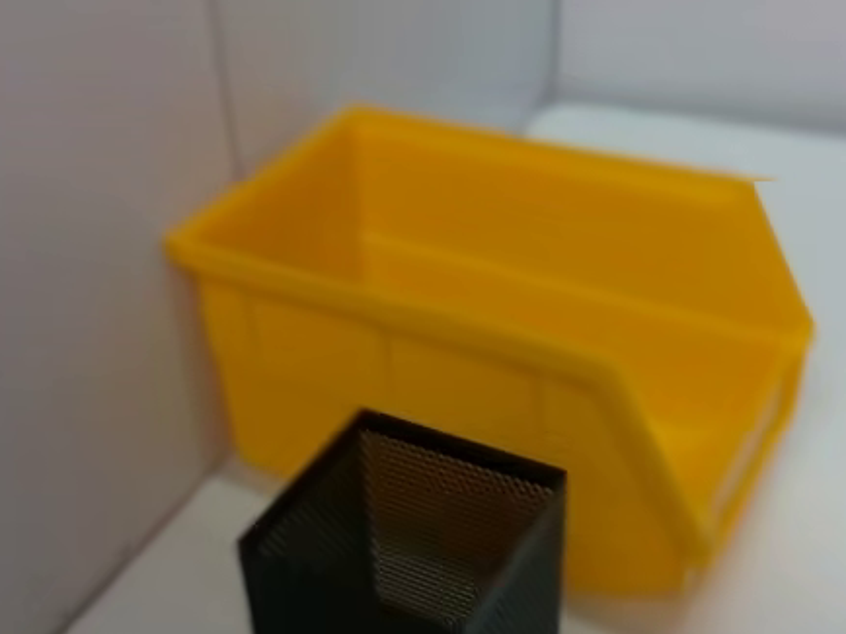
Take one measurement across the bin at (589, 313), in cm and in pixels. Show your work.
Physical size ≈ 24.4 cm
Opposite edges: (201, 299), (791, 409)
Size in the image = √((791 − 201)² + (409 − 299)²) = 600 px
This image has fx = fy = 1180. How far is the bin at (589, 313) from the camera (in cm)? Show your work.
Depth = focal length × physical size / size in the image = 1180 × 24.4 / 600 = 48.0 cm
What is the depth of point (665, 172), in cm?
47.7
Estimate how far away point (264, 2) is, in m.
0.48
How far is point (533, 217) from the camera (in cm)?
51.5
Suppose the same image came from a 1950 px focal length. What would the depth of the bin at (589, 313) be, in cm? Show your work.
Depth = focal length × physical size / size in the image = 1950 × 24.4 / 600 = 79.3 cm
